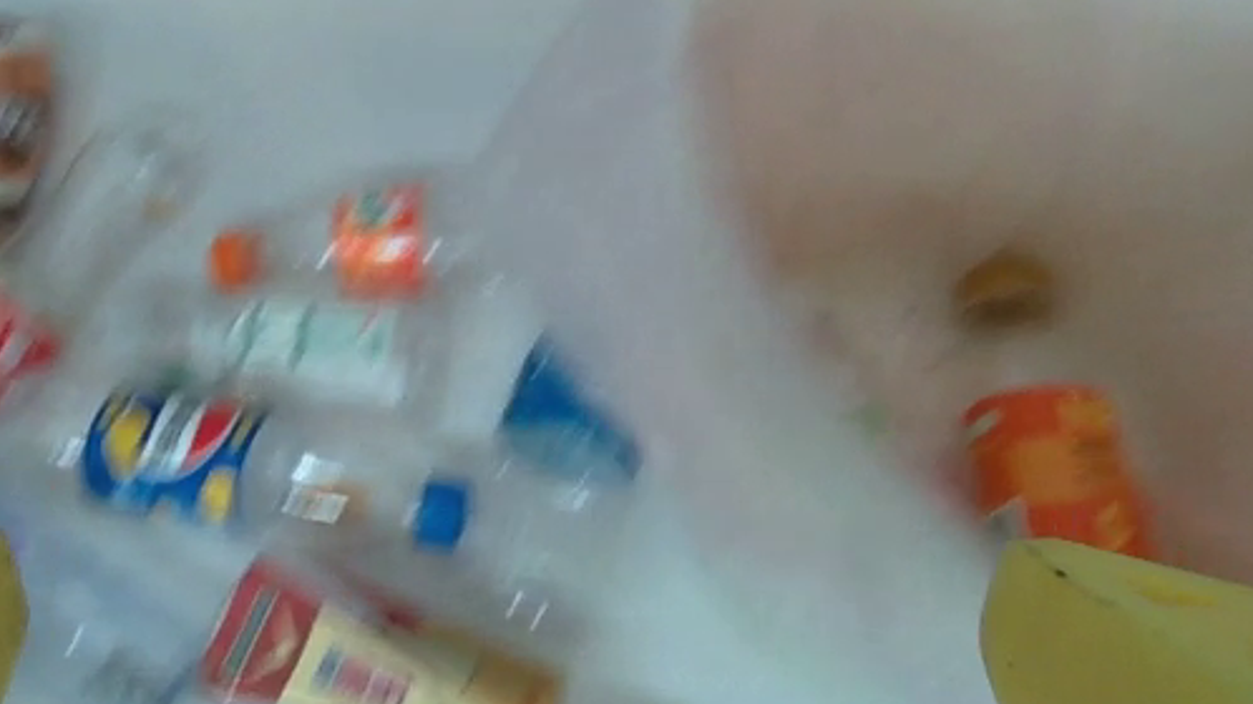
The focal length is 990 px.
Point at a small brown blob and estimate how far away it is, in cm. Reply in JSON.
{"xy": [1002, 287], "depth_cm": 46.0}
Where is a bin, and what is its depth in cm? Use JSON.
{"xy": [997, 3], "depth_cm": 33.2}
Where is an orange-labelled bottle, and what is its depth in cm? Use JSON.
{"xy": [1058, 468], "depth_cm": 39.8}
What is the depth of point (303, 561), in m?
0.412
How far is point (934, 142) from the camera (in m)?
0.398
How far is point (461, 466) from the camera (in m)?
0.465
